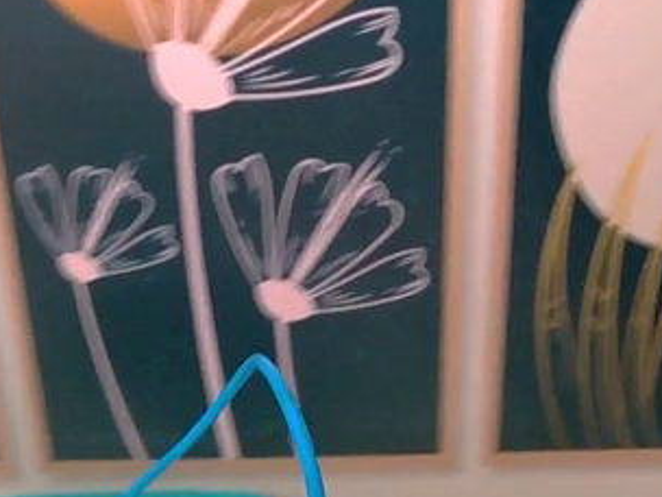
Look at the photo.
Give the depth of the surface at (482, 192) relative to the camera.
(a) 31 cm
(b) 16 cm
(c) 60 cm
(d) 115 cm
c
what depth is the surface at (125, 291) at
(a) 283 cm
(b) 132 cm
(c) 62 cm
c
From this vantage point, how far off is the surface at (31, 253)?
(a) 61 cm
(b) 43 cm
a
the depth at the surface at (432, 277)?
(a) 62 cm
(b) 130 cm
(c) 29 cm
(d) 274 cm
a
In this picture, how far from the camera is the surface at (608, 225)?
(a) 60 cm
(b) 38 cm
a
